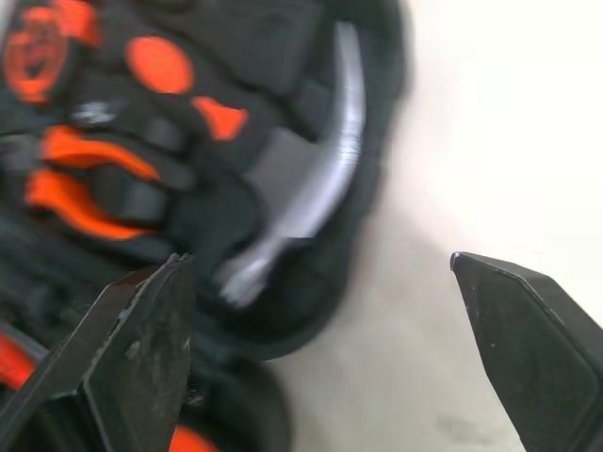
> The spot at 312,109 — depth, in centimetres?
Approx. 15.2 cm
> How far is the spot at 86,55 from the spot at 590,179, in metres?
Approx. 0.225 m
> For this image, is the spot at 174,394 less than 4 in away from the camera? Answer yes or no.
Yes
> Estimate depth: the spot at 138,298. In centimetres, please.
Approx. 6.5 cm
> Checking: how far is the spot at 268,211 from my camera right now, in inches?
Approx. 5.9 in
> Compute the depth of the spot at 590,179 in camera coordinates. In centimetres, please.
Approx. 12.7 cm
